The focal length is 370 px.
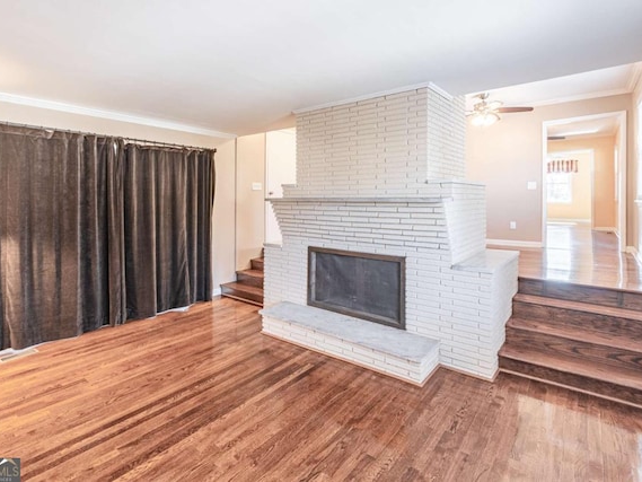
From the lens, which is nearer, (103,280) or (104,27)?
(104,27)

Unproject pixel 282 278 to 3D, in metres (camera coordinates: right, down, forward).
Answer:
(-0.46, 0.44, 4.32)

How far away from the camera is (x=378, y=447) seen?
6.92 ft

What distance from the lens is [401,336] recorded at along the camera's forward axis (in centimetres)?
325

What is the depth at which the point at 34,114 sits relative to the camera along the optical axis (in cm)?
344

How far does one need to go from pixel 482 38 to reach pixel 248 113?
8.13 ft

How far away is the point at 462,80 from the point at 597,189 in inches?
316

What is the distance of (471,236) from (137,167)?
12.1 feet

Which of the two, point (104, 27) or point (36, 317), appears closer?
point (104, 27)

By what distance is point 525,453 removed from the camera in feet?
6.82

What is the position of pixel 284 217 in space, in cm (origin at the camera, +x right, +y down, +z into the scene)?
(-41, -27, 417)

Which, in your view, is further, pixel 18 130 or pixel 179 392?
pixel 18 130

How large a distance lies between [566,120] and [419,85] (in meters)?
4.06

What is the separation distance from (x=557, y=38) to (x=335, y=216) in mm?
2175

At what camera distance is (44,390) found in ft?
8.74

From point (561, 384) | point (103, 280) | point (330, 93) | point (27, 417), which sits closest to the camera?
point (27, 417)

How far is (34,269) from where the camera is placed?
11.2 feet

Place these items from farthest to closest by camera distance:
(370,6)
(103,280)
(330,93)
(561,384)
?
(103,280) → (330,93) → (561,384) → (370,6)

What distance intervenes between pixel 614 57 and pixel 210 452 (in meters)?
3.61

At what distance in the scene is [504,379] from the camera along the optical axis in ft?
9.63

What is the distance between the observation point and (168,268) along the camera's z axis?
451 centimetres

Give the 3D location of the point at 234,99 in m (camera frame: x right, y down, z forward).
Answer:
(-0.83, -1.34, 3.48)

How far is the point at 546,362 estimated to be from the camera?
2.89 meters
